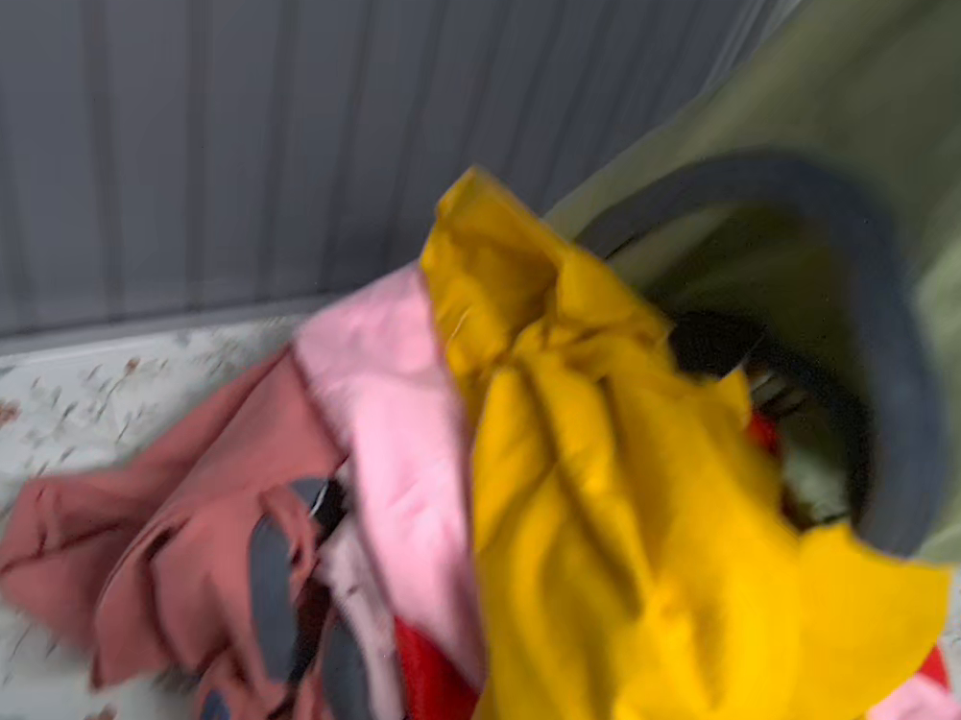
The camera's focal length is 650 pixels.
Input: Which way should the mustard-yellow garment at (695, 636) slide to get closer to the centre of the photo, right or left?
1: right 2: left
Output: 2
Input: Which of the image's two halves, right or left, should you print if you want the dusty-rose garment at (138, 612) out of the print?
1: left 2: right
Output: 2
